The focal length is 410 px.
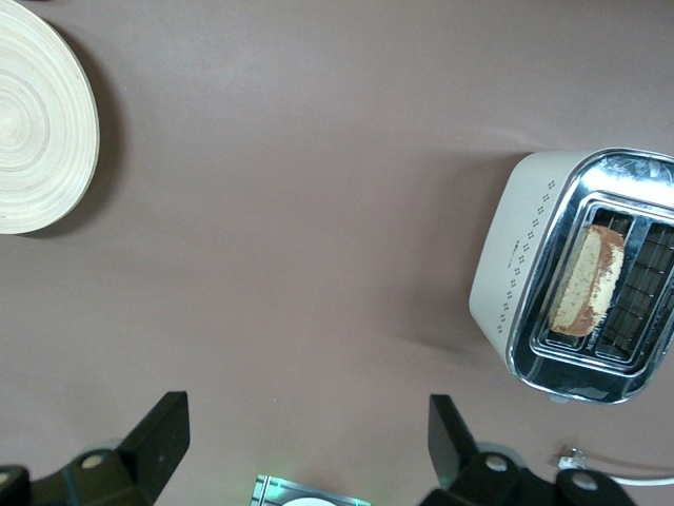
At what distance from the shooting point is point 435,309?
586mm

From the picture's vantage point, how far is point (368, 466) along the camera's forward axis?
2.132ft

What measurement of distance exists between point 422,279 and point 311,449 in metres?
0.329

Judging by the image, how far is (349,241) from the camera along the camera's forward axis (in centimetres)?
57.1

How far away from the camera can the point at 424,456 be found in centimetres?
64.0

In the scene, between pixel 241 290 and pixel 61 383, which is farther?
pixel 61 383

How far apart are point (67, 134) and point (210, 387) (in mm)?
408

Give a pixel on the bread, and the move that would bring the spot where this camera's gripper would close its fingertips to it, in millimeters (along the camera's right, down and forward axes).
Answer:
(589, 278), offset (228, -39, 187)

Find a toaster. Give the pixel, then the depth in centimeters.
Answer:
(537,253), 39.0 centimeters

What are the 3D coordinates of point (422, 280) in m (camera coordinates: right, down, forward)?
(0.118, 0.037, 0.578)

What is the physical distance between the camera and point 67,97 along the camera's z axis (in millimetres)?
515

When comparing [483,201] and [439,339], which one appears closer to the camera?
[483,201]

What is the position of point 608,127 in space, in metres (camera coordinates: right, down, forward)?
(0.346, -0.164, 0.520)

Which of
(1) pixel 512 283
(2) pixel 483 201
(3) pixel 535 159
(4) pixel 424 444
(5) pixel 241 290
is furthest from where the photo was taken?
(4) pixel 424 444

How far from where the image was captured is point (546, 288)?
390mm

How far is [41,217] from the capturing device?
561 mm

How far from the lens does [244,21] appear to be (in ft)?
1.689

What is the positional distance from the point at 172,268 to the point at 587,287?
0.520 metres

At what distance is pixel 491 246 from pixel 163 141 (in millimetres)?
458
